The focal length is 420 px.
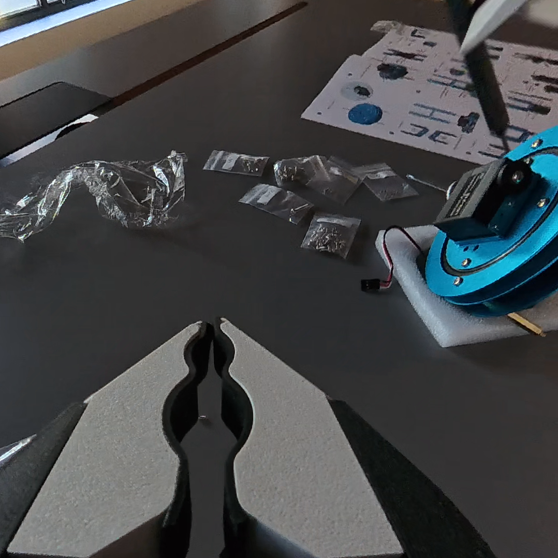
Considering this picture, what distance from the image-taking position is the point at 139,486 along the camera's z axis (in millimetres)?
67

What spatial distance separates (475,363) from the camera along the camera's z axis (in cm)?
30.0

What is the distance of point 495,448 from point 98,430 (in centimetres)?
24.9

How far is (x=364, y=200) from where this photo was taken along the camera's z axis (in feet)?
1.44

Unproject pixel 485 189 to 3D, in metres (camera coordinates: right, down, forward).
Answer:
(0.120, -0.048, 0.288)

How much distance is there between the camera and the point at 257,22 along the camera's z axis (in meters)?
0.82

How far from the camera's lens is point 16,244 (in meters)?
0.33

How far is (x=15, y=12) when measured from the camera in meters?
3.41

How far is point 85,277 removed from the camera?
0.32 metres

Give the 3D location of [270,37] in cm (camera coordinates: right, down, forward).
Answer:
(-2.5, -37.5, 76.7)

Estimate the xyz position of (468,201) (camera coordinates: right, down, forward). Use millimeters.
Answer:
(114, -43, 298)

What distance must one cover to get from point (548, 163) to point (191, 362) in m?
0.28

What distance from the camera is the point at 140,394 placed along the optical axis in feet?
0.30

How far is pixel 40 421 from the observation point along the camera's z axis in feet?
0.72
